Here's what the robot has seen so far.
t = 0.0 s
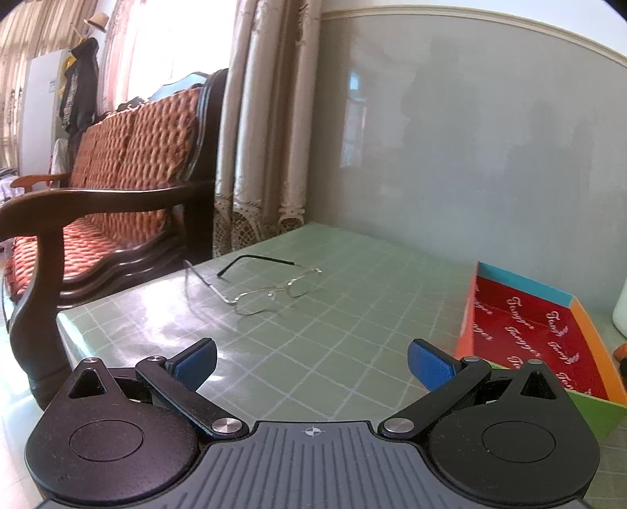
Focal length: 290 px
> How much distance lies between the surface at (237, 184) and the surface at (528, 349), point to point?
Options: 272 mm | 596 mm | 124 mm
596 mm
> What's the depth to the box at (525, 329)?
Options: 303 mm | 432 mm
303 mm
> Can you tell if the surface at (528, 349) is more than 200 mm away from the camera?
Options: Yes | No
Yes
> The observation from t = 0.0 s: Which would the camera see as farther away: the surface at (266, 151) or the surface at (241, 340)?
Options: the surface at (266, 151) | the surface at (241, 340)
the surface at (266, 151)
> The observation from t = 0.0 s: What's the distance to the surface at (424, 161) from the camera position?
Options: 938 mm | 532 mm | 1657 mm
532 mm
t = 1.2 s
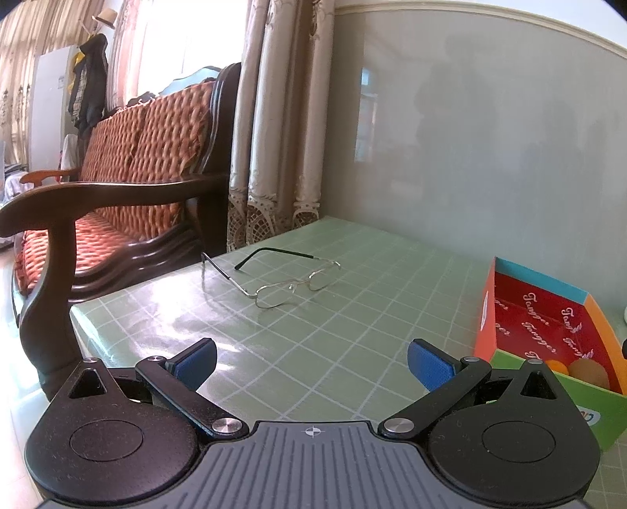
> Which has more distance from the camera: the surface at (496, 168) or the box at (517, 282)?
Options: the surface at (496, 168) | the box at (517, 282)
the surface at (496, 168)
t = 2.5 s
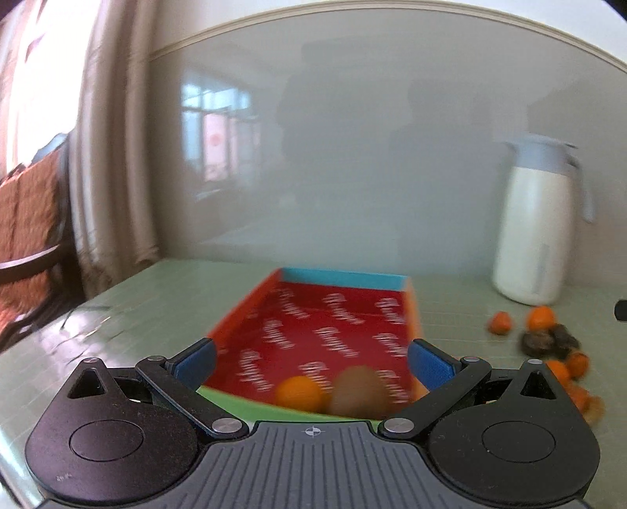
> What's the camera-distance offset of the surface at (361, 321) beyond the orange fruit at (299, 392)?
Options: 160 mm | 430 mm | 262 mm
160 mm
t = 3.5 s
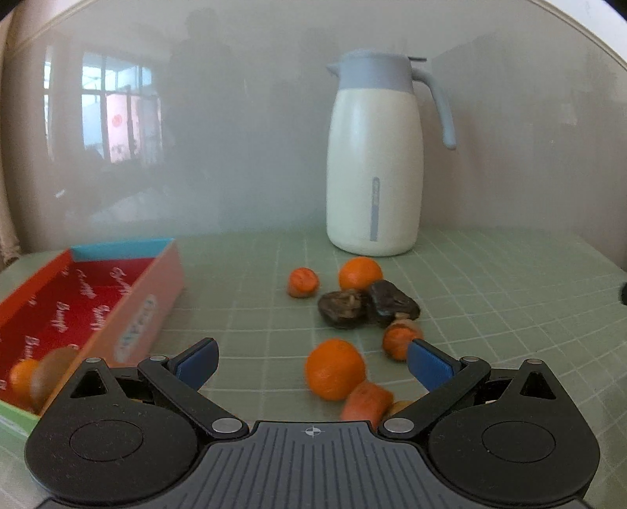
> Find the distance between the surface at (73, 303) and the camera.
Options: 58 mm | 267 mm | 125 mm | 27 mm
267 mm
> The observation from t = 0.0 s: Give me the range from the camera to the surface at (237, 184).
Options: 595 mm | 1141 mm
595 mm
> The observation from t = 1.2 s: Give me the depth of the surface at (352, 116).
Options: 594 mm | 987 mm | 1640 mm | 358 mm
594 mm
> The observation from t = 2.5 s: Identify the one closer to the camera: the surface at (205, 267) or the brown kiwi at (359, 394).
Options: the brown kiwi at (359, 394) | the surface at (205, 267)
the brown kiwi at (359, 394)
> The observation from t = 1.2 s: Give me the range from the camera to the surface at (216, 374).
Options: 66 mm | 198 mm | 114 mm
198 mm
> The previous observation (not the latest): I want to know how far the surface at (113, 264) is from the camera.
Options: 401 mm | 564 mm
564 mm
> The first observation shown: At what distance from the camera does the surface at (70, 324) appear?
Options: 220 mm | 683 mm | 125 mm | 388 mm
220 mm
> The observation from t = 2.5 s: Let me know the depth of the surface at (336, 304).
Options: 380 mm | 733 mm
380 mm
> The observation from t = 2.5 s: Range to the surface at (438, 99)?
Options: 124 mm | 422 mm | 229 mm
422 mm
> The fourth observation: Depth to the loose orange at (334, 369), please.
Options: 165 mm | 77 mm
165 mm
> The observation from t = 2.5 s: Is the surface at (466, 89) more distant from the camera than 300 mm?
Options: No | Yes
Yes
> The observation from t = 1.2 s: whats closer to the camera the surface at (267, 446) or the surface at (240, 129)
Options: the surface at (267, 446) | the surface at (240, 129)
the surface at (267, 446)
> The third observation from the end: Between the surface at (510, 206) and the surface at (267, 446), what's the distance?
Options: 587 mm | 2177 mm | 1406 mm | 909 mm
587 mm
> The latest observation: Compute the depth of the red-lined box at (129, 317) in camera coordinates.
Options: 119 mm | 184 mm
184 mm
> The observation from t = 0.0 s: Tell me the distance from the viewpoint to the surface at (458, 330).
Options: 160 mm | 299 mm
299 mm
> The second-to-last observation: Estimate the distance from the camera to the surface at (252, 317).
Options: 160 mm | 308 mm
308 mm
